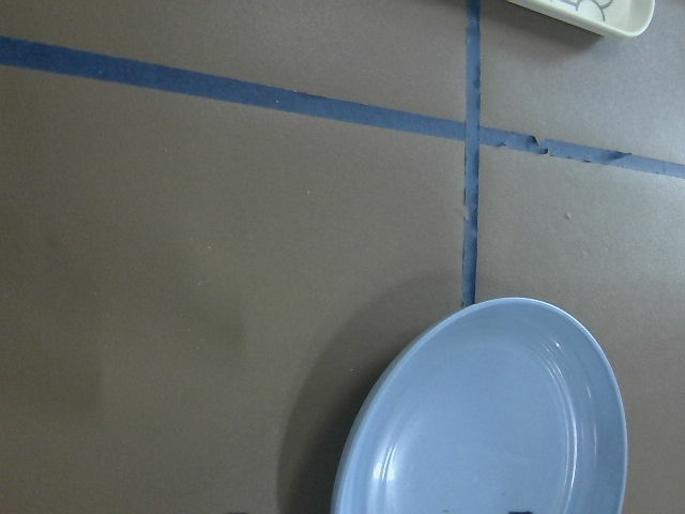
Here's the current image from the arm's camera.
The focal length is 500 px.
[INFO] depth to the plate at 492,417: 268 mm.
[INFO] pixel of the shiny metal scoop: No shiny metal scoop in view.
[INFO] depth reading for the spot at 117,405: 190 mm.
